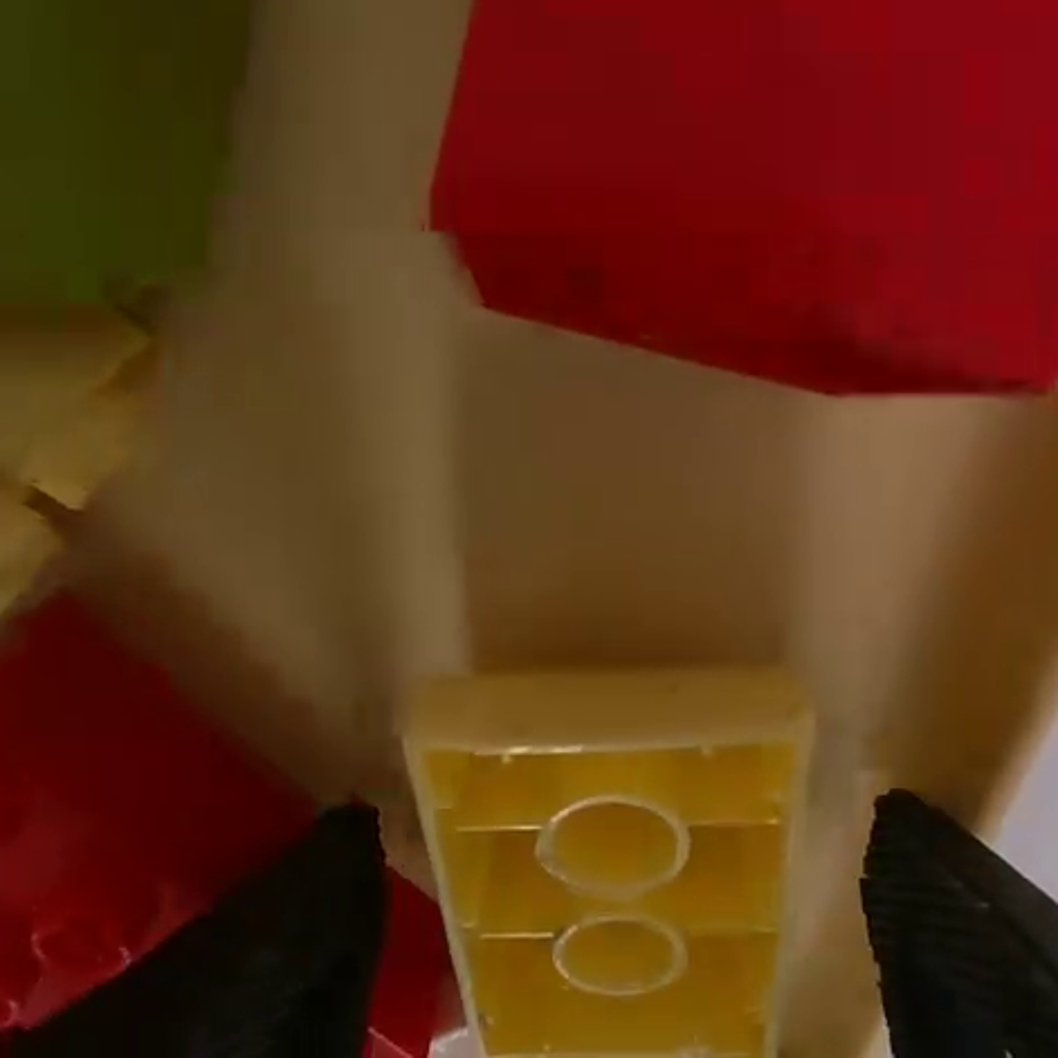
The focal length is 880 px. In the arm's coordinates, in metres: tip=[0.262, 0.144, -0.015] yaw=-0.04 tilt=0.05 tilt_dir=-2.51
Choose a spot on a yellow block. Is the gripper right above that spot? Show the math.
Yellow block: pixel (616, 854)
Where the gripper would land: (627, 845)
Offset right in the image ≈ -0.001 m
Offset up in the image ≈ 0.001 m
Image right, in the arm's axes = (cos(yaw), sin(yaw)) = (cos(-0.04), sin(-0.04)) = (0.999, -0.040)
Image up, in the arm's axes = (-sin(yaw), cos(yaw)) = (0.040, 0.999)
Move = offset right × image right + offset up × image up = -0.001 × (0.999, -0.040) + 0.001 × (0.040, 0.999) = (-0.001, 0.001) m
Target = tip + move = (0.262, 0.144) + (-0.001, 0.001) = (0.261, 0.145) m
Length of the move = √((-0.001)² + 0.001²) = 0.001 m
Lined up (within 0.02 m)? 0.001 < 0.02, so yes
